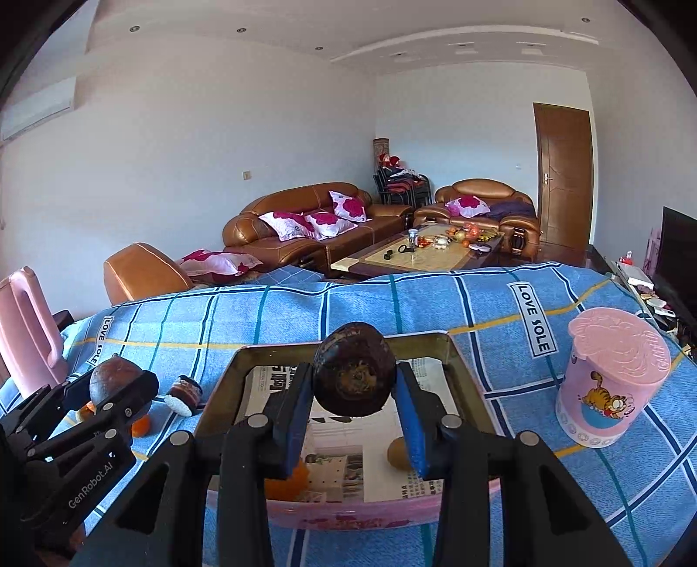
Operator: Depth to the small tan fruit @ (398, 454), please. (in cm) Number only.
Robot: 15.5
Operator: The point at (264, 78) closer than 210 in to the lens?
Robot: Yes
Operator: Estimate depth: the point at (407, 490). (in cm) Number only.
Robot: 13.7
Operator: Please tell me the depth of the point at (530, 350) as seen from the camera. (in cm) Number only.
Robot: 22.5
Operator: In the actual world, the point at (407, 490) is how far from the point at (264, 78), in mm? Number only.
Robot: 3471
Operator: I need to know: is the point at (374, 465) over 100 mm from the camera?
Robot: Yes
